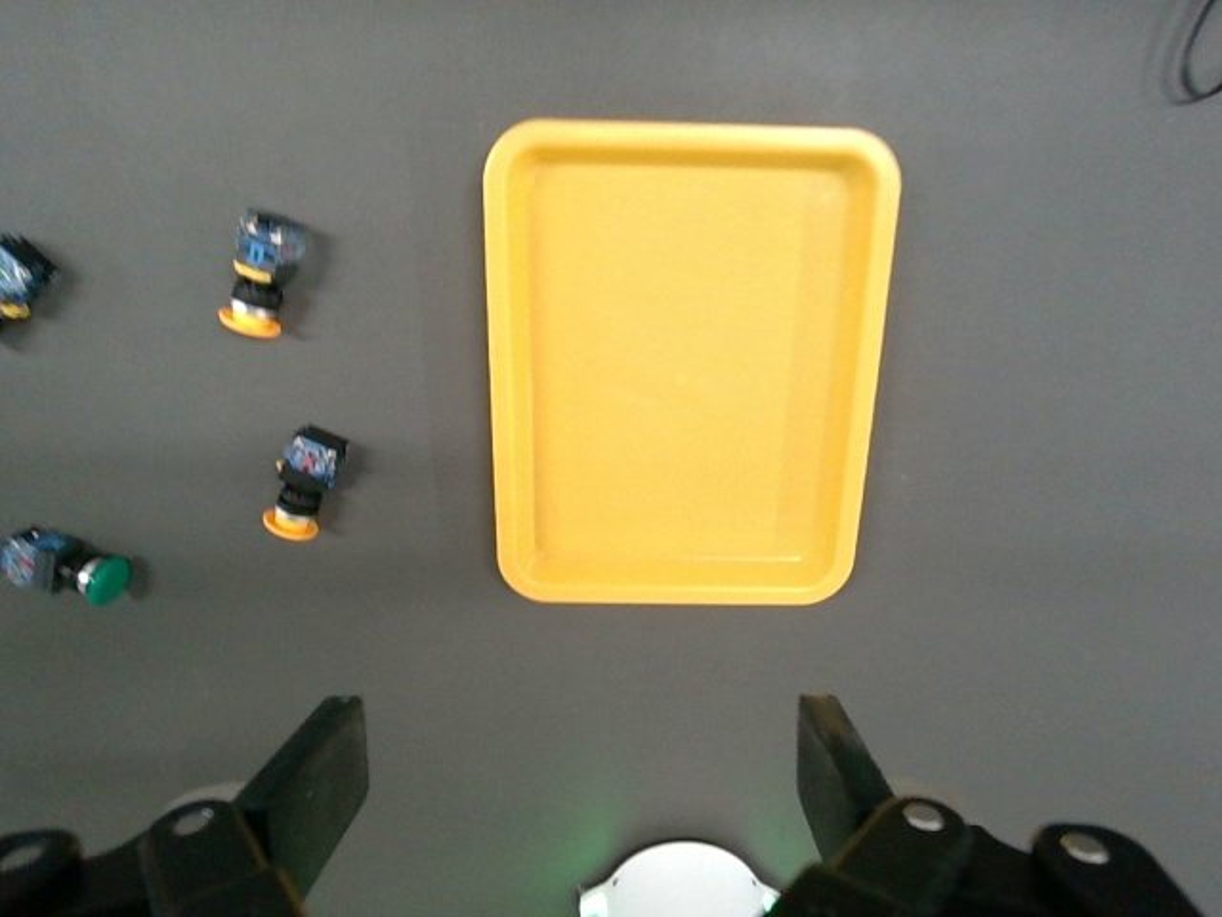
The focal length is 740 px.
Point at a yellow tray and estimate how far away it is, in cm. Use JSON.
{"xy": [688, 363], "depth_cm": 53.0}
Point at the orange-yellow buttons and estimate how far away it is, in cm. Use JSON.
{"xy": [258, 274], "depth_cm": 47.9}
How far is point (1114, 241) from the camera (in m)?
0.506
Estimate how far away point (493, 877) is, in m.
0.685
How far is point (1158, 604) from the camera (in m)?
0.594
